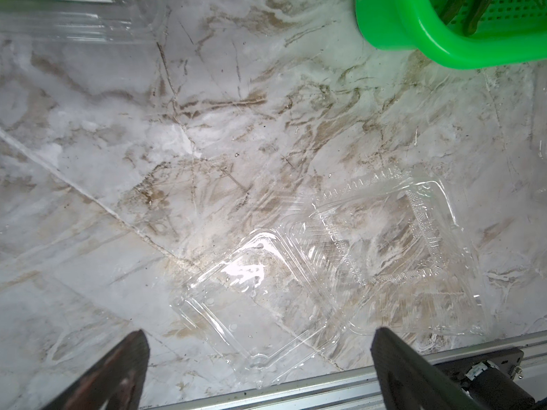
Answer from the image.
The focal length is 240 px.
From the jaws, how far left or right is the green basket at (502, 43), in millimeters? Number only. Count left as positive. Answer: -159
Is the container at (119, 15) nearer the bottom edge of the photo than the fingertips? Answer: no
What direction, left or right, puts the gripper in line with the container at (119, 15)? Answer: left
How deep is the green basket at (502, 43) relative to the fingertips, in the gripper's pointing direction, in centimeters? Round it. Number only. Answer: 12
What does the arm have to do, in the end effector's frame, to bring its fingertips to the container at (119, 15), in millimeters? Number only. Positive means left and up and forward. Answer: [109, 129, 161]
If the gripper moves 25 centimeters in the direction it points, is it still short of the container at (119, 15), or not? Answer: no
